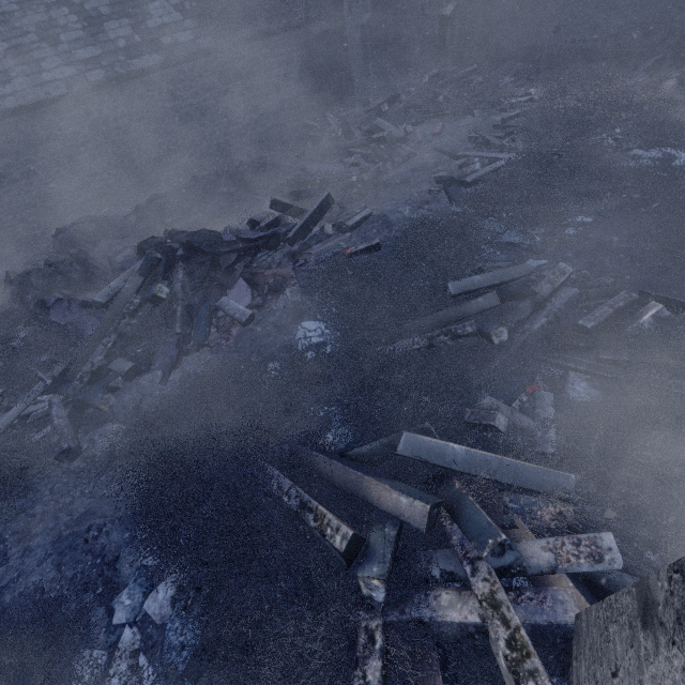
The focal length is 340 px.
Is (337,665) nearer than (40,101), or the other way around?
(337,665)

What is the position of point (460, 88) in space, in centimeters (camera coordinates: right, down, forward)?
(377, -810, 1091)

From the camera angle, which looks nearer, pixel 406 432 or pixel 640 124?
pixel 406 432

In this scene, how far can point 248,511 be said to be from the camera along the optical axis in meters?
2.94

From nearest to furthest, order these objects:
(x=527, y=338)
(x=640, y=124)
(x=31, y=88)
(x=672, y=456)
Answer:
(x=672, y=456) < (x=527, y=338) < (x=640, y=124) < (x=31, y=88)

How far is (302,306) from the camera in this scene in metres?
5.30

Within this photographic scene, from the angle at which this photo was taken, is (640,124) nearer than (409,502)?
No

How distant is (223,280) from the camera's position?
19.9 feet

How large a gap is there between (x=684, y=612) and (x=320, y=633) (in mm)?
2053

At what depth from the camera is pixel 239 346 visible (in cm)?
494

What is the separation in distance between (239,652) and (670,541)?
124 inches

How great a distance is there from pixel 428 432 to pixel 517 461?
742 mm

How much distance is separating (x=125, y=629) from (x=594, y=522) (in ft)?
12.5

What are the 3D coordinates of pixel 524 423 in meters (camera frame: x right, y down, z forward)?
(1.73, 0.77, 3.25)

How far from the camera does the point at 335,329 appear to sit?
4730 mm

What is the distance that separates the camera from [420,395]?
11.6ft

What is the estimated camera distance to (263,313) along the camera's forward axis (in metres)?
5.36

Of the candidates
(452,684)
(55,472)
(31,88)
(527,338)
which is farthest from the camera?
(31,88)

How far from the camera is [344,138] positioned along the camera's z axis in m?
9.62

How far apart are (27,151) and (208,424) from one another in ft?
33.7

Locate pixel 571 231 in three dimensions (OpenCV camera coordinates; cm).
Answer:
(351, -170, 525)

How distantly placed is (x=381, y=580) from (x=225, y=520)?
60.2 inches

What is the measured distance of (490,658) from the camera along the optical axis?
2.07 metres
